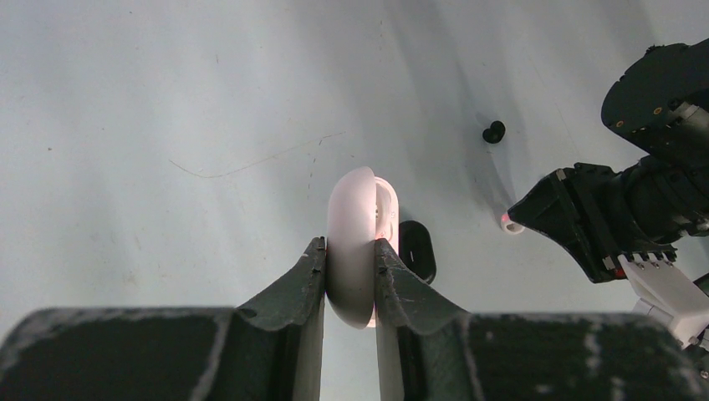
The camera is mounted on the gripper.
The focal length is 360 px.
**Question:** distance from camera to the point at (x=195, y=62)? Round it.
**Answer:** about 13 inches

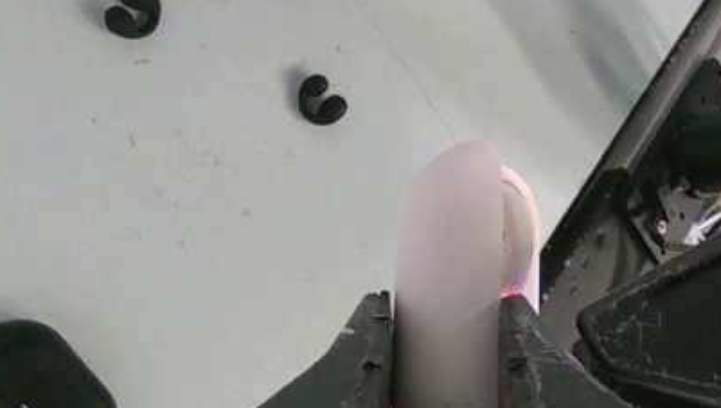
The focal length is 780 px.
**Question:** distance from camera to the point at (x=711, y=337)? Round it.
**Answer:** about 5 inches

